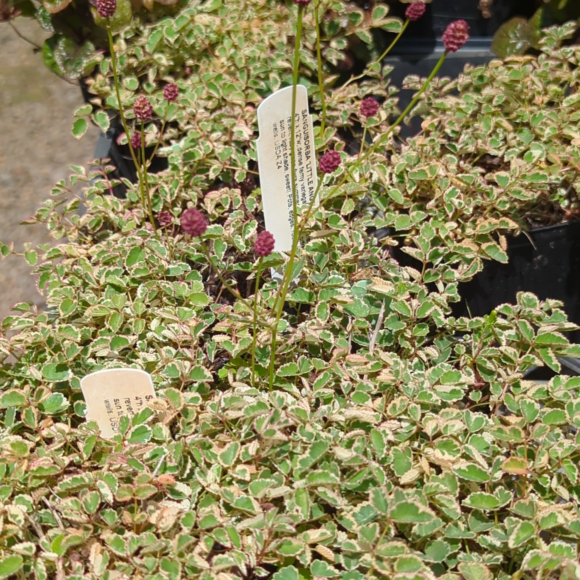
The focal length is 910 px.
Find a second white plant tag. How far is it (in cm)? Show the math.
Position in the image: (281, 161)
Opposite edges: (283, 250), (286, 87)
Size in the image = sqrt((286 - 283)**2 + (250 - 87)**2) = 163 px
Physical size ~ 8.8 cm
Depth = focal length * physical size / size in the image = 910 * 8.8 / 163 = 49.1 cm
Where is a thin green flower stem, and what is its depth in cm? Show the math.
Position in the image: (294, 198)
Opposite edges: (271, 387), (300, 4)
Size in the image = sqrt((300 - 271)**2 + (387 - 4)**2) = 384 px
Physical size ~ 17.3 cm
Depth = focal length * physical size / size in the image = 910 * 17.3 / 384 = 41.0 cm
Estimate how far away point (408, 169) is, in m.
0.543
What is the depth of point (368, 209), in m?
0.547
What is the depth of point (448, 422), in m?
0.405
